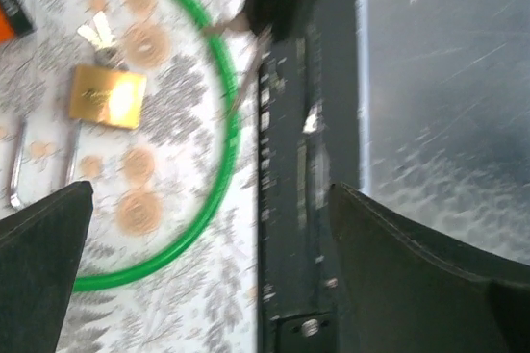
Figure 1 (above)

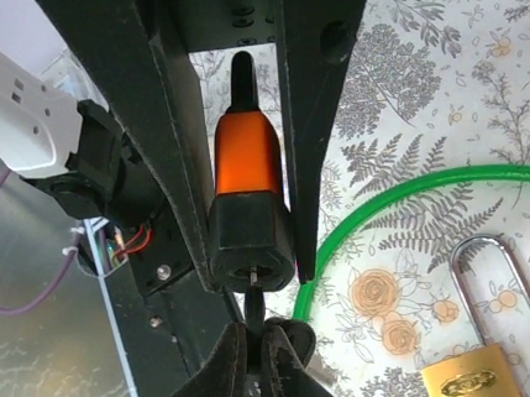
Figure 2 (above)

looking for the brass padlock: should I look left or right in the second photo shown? right
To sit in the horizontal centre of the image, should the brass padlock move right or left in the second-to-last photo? right
